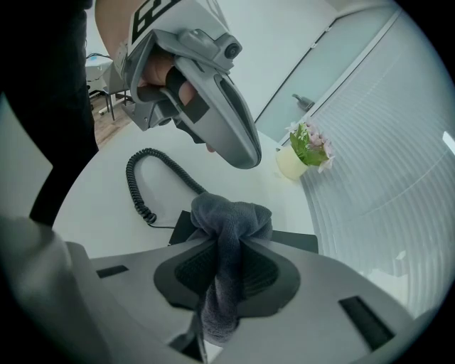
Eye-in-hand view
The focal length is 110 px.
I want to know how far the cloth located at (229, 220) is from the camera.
About 10 cm
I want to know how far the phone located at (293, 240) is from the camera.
About 11 cm
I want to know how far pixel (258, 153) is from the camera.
About 10 cm
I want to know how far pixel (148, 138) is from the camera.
About 19 cm
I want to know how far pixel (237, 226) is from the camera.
About 10 cm
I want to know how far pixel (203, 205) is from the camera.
About 11 cm
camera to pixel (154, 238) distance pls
About 12 cm
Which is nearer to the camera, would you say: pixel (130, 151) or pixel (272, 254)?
Pixel (272, 254)
